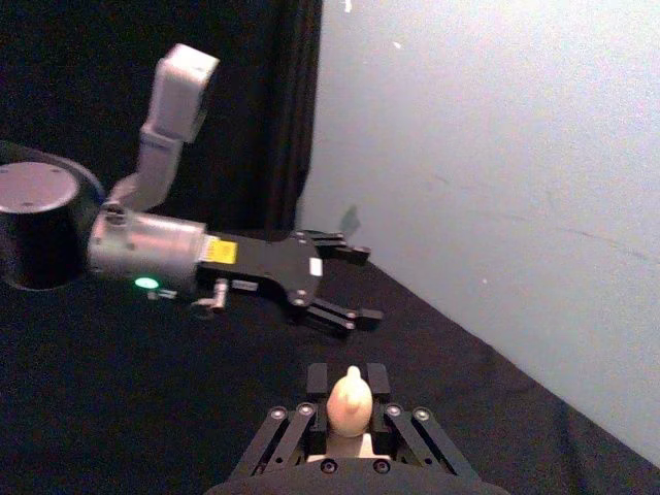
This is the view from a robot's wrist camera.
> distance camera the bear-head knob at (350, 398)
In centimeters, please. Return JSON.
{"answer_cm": 13.7}
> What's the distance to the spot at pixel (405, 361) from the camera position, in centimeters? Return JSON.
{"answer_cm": 45.9}
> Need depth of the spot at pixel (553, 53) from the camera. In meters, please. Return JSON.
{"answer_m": 0.445}
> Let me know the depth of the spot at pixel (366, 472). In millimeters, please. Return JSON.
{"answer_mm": 95}
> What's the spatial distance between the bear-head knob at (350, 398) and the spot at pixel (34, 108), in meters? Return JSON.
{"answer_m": 0.883}
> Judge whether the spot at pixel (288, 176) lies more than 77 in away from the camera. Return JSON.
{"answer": false}
